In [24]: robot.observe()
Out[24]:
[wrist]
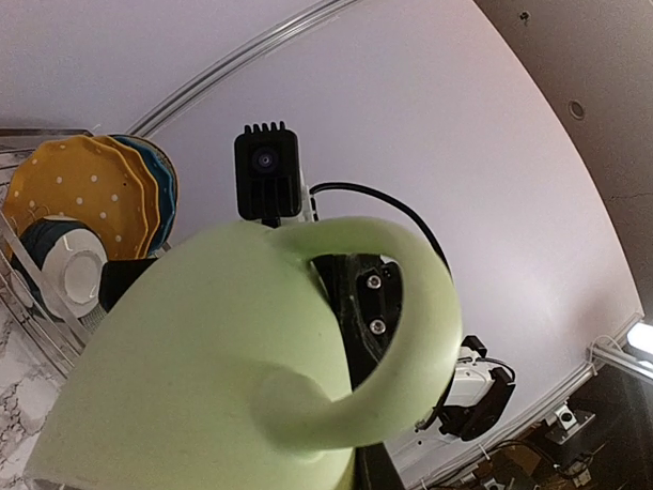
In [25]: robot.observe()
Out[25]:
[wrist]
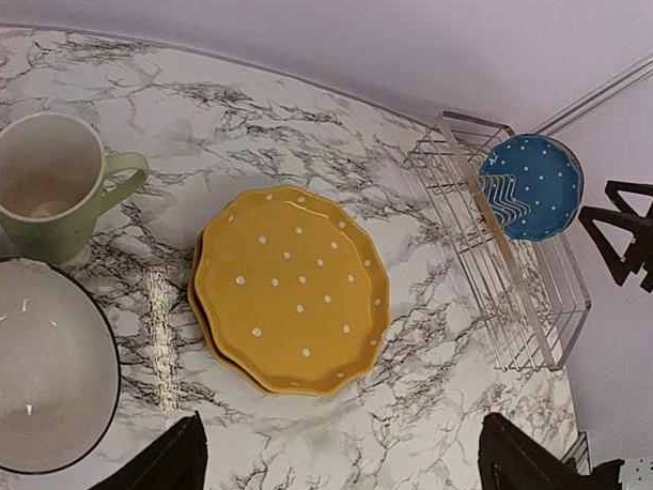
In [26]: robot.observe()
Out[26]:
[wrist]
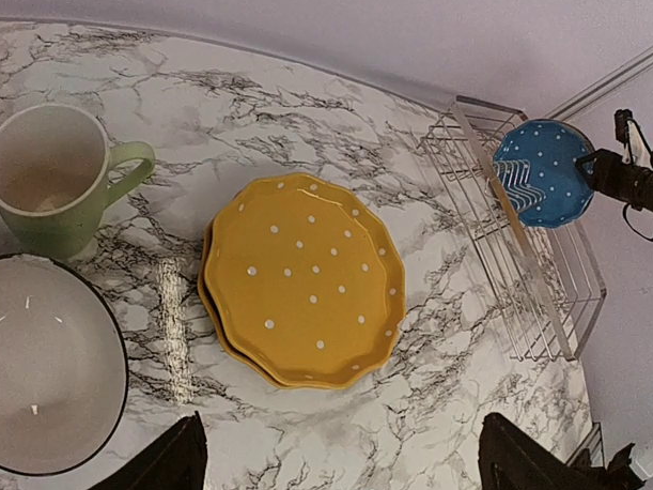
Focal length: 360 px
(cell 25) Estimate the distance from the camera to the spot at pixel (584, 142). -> 0.679 metres
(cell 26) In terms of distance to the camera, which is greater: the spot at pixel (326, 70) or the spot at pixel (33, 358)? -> The spot at pixel (326, 70)
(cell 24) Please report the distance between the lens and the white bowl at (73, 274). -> 0.290 metres
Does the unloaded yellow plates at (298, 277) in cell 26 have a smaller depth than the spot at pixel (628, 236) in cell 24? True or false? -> True
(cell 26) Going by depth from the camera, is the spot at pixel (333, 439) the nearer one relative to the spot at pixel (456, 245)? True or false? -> True
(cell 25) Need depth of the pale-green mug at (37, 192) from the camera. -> 0.221 metres
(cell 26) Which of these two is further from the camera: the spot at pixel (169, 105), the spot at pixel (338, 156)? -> The spot at pixel (338, 156)
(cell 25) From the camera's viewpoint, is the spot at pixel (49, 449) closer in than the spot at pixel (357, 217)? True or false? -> True
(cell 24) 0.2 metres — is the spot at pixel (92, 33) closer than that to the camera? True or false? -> False
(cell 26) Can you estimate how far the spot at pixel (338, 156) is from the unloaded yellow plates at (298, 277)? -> 0.190 metres
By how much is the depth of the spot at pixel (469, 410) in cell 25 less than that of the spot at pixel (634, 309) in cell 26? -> 0.139 metres
